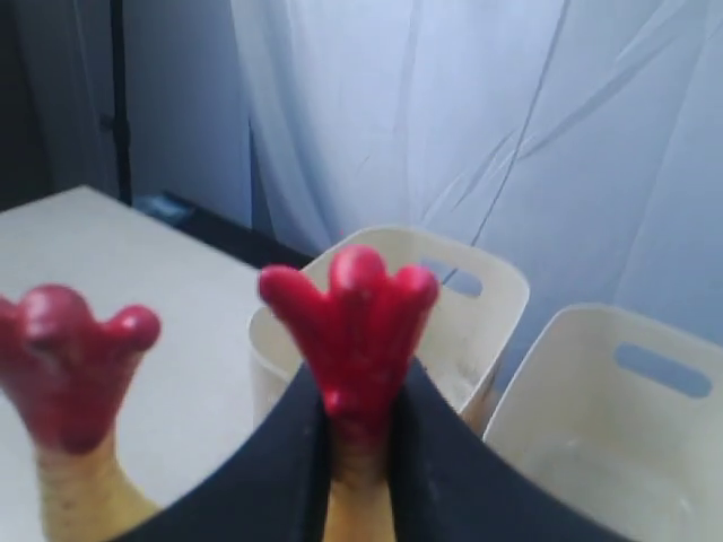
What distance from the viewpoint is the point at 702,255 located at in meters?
0.560

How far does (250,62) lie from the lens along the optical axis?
95.6cm

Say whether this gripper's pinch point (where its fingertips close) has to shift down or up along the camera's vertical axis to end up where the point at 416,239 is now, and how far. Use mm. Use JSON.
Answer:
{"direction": "up", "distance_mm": 39}

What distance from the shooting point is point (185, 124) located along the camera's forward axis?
46.49 inches

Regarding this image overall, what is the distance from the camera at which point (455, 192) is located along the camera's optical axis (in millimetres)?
706

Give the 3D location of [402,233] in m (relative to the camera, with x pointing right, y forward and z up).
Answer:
(0.045, 0.585, 0.014)

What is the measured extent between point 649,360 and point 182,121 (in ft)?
3.261

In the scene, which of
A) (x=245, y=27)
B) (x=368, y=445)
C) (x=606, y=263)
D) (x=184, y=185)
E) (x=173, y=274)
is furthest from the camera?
(x=184, y=185)

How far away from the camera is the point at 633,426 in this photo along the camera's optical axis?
506 millimetres

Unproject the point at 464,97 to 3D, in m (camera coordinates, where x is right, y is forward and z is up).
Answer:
(0.122, 0.648, 0.173)

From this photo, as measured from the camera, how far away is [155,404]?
54.2 cm

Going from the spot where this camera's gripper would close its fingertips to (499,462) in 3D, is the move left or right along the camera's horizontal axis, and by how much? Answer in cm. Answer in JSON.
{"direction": "right", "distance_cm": 2.0}

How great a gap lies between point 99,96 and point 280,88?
2.722 feet

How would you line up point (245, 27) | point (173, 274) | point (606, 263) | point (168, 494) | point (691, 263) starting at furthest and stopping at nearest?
point (245, 27) → point (173, 274) → point (606, 263) → point (691, 263) → point (168, 494)

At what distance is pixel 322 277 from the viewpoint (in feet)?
1.693

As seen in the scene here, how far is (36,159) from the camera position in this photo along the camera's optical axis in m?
1.711

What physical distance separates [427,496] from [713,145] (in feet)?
1.841

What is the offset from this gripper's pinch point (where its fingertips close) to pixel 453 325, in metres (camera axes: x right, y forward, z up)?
(0.101, 0.476, -0.053)

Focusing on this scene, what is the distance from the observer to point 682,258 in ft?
1.874

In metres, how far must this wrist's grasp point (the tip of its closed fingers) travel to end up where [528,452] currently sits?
0.434

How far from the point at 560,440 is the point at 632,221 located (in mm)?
237

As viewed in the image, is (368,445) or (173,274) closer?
(368,445)

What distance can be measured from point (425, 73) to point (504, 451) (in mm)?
451

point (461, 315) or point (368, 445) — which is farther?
point (461, 315)

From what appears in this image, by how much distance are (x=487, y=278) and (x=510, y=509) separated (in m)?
0.494

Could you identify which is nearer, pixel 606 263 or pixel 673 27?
pixel 673 27

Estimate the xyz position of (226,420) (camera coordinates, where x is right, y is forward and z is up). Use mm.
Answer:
(-127, 531, -165)
